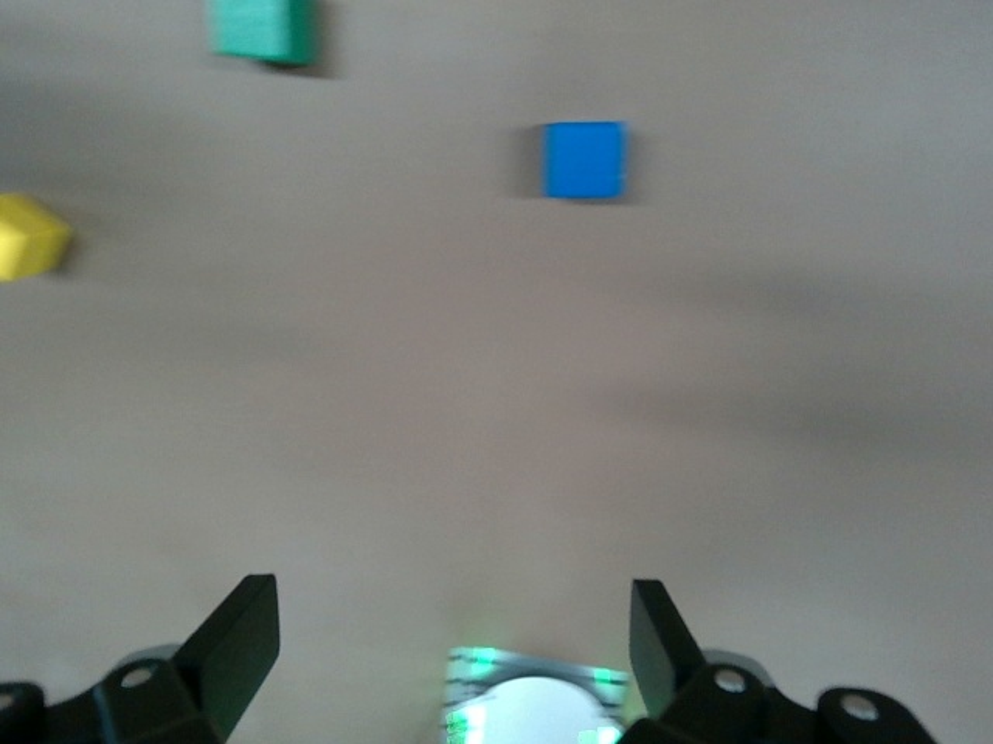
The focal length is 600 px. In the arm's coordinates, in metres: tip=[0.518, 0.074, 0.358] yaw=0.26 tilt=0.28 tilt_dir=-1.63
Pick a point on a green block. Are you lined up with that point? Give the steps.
Green block: pixel (259, 30)
Where the gripper would land: (521, 285)
Gap right in the picture ≈ -0.173 m
Gap up in the picture ≈ 0.184 m
Picture right, in the arm's axes = (cos(yaw), sin(yaw)) = (cos(0.26), sin(0.26)) = (0.966, 0.257)
Picture up, in the arm's axes = (-sin(yaw), cos(yaw)) = (-0.257, 0.966)
Move = gap right × picture right + gap up × picture up = -0.173 × (0.966, 0.257) + 0.184 × (-0.257, 0.966) = (-0.214, 0.133) m
Target = tip + move = (0.518, 0.074) + (-0.214, 0.133) = (0.304, 0.207) m
Distance to move = √((-0.214)² + 0.133²) = 0.252 m
Lined up (within 0.02 m)? 0.252 ≥ 0.02, so no
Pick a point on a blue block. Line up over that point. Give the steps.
Blue block: pixel (584, 151)
Where the gripper would land: (521, 285)
Gap right in the picture ≈ 0.045 m
Gap up in the picture ≈ 0.106 m
Picture right, in the arm's axes = (cos(yaw), sin(yaw)) = (cos(0.26), sin(0.26)) = (0.966, 0.257)
Picture up, in the arm's axes = (-sin(yaw), cos(yaw)) = (-0.257, 0.966)
Move = gap right × picture right + gap up × picture up = 0.045 × (0.966, 0.257) + 0.106 × (-0.257, 0.966) = (0.016, 0.114) m
Target = tip + move = (0.518, 0.074) + (0.016, 0.114) = (0.534, 0.188) m
Distance to move = √(0.016² + 0.114²) = 0.115 m
Lined up before moving (within 0.02 m)? 0.115 ≥ 0.02, so no
